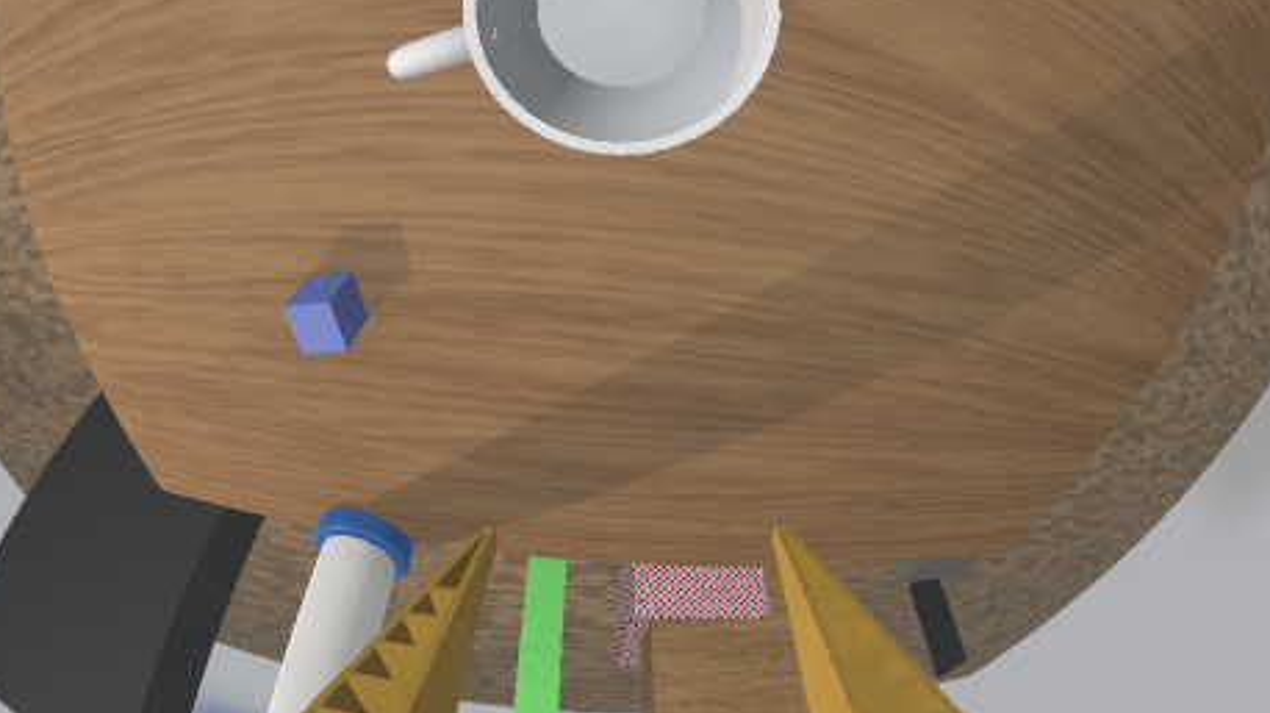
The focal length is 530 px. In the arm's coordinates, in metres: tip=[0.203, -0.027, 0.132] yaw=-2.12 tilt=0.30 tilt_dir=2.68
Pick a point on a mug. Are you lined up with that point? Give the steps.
Mug: at (614, 9)
Spot straight below the gripper: (626, 209)
Offset right in the picture: about -0.002 m
Offset up in the picture: about 0.089 m
Picture right, in the arm's axes = (cos(yaw), sin(yaw)) = (cos(-2.12), sin(-2.12)) = (-0.522, -0.853)
Picture up, in the arm's axes = (-sin(yaw), cos(yaw)) = (0.853, -0.522)
Move = offset right * picture right + offset up * picture up = -0.002 * (-0.522, -0.853) + 0.089 * (0.853, -0.522) = (0.077, -0.045) m
New position = tip + move = (0.203, -0.027) + (0.077, -0.045) = (0.280, -0.072) m
Distance to move = sqrt(0.077^2 + (-0.045)^2) = 0.089 m
Lined up (within 0.02 m)? 0.089 >= 0.02, so no
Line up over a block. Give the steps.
Block: at (325, 312)
Spot straight below the gripper: (626, 209)
Offset right in the picture: about -0.148 m
Offset up in the picture: about -0.027 m
Picture right, in the arm's axes = (cos(yaw), sin(yaw)) = (cos(-2.12), sin(-2.12)) = (-0.522, -0.853)
Picture up, in the arm's axes = (-sin(yaw), cos(yaw)) = (0.853, -0.522)
Move = offset right * picture right + offset up * picture up = -0.148 * (-0.522, -0.853) + (-0.027) * (0.853, -0.522) = (0.054, 0.140) m
New position = tip + move = (0.203, -0.027) + (0.054, 0.140) = (0.257, 0.113) m
Distance to move = sqrt(0.054^2 + 0.140^2) = 0.150 m
Lined up before moving (within 0.02 m)? 0.150 >= 0.02, so no
